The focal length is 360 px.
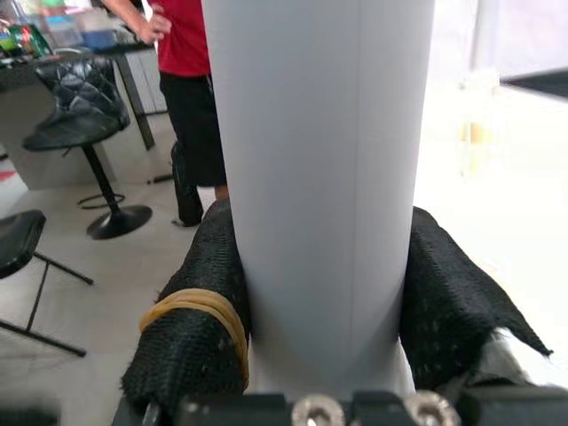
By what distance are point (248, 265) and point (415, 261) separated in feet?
0.10

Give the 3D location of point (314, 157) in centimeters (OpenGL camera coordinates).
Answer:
(0.4, 0.8, -5.5)

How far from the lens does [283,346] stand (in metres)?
0.07

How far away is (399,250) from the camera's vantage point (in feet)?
0.21

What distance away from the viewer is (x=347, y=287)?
63mm

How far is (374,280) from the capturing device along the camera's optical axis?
64mm

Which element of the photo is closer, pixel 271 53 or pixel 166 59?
pixel 271 53

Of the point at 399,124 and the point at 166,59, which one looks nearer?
the point at 399,124

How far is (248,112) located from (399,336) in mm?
54

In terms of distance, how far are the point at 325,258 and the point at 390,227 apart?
1.3 cm

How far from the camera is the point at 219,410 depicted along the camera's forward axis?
5.7 centimetres

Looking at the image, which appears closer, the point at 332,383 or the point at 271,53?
the point at 271,53

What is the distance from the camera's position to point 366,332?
68mm

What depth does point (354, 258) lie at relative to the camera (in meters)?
0.06

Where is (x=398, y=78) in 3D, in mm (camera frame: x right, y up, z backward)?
(17, 20, -55)

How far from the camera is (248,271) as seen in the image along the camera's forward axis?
0.225ft

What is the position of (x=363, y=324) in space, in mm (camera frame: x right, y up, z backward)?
(14, -22, -67)

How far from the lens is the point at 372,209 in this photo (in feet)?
0.19

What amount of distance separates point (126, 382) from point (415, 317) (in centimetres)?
5.4

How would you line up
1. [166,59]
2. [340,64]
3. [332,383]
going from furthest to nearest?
[166,59], [332,383], [340,64]

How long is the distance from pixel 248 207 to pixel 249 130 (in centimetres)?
1.3

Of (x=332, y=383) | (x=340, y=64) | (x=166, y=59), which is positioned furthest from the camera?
(x=166, y=59)
